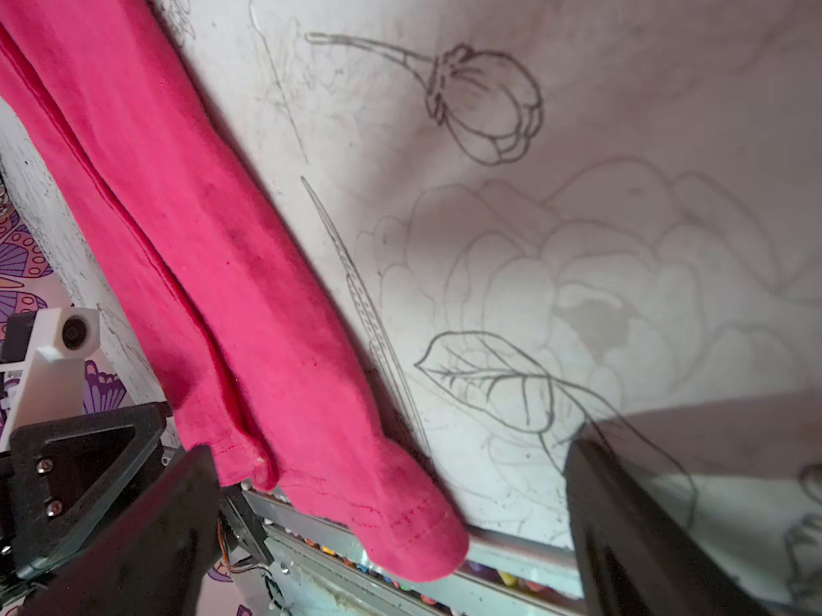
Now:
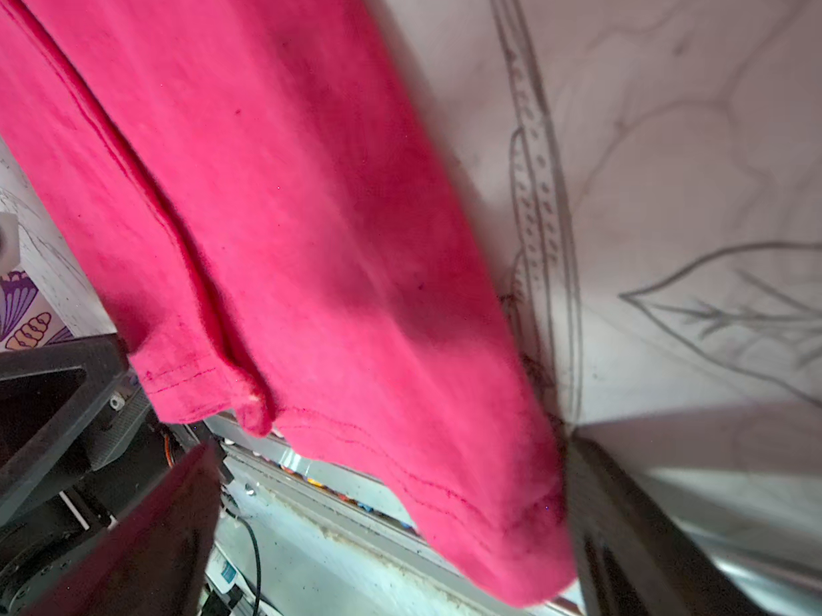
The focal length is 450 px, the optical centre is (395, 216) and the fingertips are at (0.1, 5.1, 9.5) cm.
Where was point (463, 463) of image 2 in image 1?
[372, 483]
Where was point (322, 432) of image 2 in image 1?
[309, 488]
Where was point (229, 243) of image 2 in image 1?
[237, 343]
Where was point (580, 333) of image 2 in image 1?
[410, 391]
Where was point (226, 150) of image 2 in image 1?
[226, 284]
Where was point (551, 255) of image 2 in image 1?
[381, 342]
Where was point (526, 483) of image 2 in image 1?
[401, 495]
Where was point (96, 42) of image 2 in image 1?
[156, 219]
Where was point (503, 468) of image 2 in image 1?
[386, 481]
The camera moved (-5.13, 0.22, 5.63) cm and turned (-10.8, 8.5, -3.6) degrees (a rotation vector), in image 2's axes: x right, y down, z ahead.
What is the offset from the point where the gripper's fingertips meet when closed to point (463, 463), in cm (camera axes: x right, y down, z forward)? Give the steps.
Match in image 1: (372, 483)
Lens distortion: small
With the camera's turn undone = (372, 483) rotated by (10.8, -8.5, 3.6) degrees = (296, 379)
Parallax in x = 296 - 463 = -167 px
Pixels from centre = 296 - 395 = -99 px
Depth = (focal length · move right - pixels from centre · move ahead) / parallax = (450 · (-5.13) - (-99) · 5.63) / (-167) = (-2308.5 - (-557.37)) / (-167) = -1751.13 / (-167) = 10.5 cm
Right of the camera ≈ 1.6 cm
Down from the camera ≈ 5.4 cm
From the fingertips = (right, down, depth) - fingertips = (1.6, 5.4, 10.5) - (0.1, 5.1, 9.5) = (1.5, 0.3, 1.0) cm
Would the fingertips close on that exact spot? maybe
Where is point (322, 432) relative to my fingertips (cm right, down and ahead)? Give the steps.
Match in image 1: (309, 488)
Lens distortion: small
With the camera's turn undone = (309, 488) rotated by (10.8, -8.5, 3.6) degrees = (234, 384)
Parallax in x = 234 - 322 = -88 px
Pixels from centre = 234 - 395 = -161 px
Depth = (focal length · move right - pixels from centre · move ahead) / parallax = (450 · (-5.13) - (-161) · 5.63) / (-88) = (-2308.5 - (-906.43)) / (-88) = -1402.07 / (-88) = 15.9 cm
Right of the camera ≈ -2.6 cm
Down from the camera ≈ 7.1 cm
From the fingertips = (right, down, depth) - fingertips = (-2.6, 7.1, 15.9) - (0.1, 5.1, 9.5) = (-2.7, 2.0, 6.4) cm
Would the fingertips close on that exact spot? no
